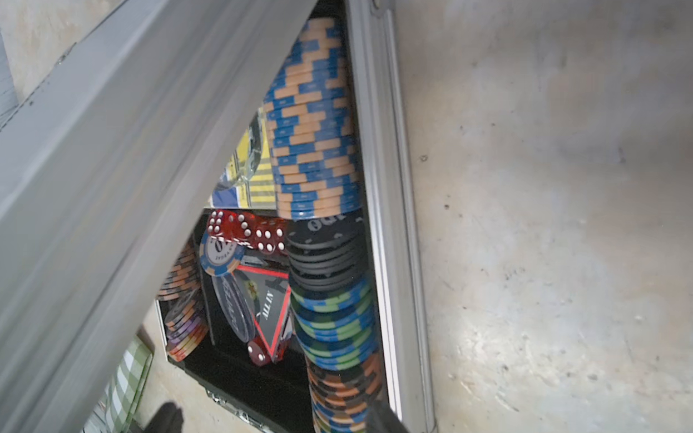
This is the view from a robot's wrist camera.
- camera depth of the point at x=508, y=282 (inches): 6.2
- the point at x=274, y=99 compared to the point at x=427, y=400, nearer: point at x=274, y=99
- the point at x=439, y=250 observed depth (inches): 6.6
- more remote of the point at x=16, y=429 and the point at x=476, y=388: point at x=476, y=388
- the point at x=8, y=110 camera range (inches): 19.7
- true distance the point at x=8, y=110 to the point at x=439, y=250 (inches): 27.1
